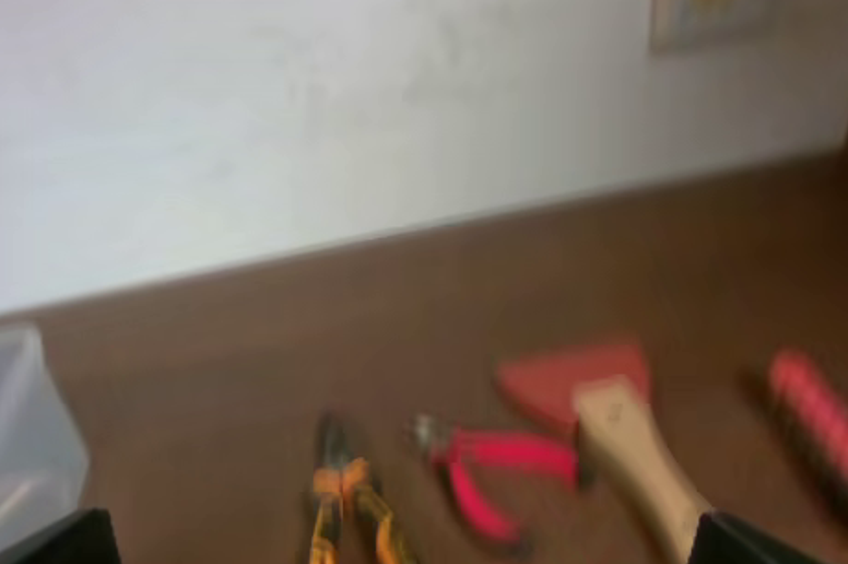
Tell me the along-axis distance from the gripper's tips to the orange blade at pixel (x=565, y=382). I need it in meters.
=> approx. 0.259 meters
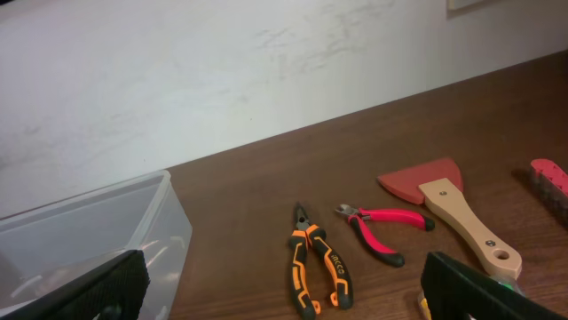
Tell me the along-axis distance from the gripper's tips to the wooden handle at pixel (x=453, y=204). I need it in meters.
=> approx. 0.179 meters
